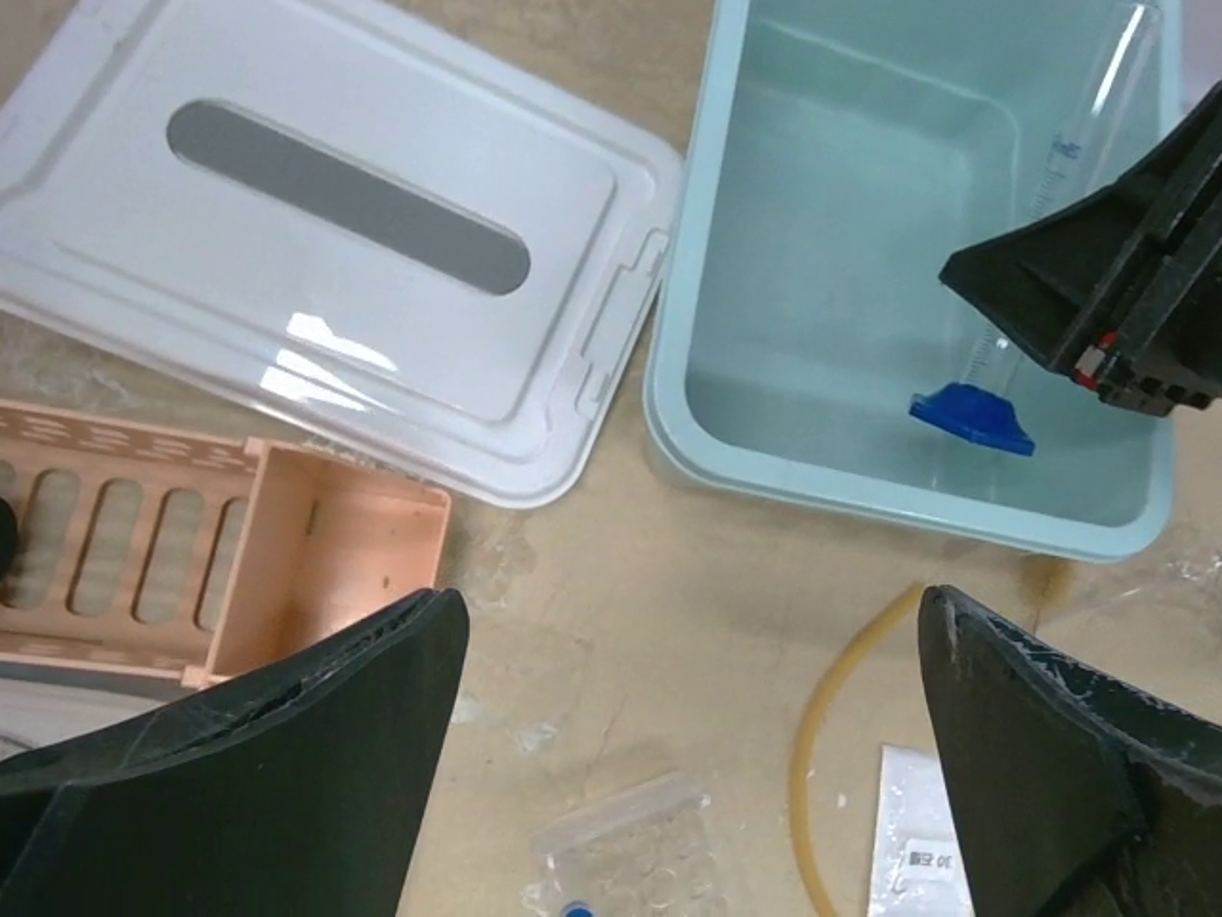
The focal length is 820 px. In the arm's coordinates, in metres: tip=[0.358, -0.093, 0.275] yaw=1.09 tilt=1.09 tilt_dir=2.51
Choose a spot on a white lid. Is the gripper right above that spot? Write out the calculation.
White lid: pixel (312, 230)
Spot straight below the gripper: (561, 642)
Offset right in the picture ≈ -0.127 m
Offset up in the picture ≈ 0.184 m
Picture right, in the arm's axes = (cos(yaw), sin(yaw)) = (cos(1.09), sin(1.09)) = (0.462, 0.887)
Picture up, in the arm's axes = (-sin(yaw), cos(yaw)) = (-0.887, 0.462)
Move = offset right × picture right + offset up × picture up = -0.127 × (0.462, 0.887) + 0.184 × (-0.887, 0.462) = (-0.222, -0.028) m
New position = tip + move = (0.358, -0.093) + (-0.222, -0.028) = (0.136, -0.121) m
Length of the move = √((-0.222)² + (-0.028)²) = 0.224 m
Lined up (within 0.02 m)? 0.224 ≥ 0.02, so no
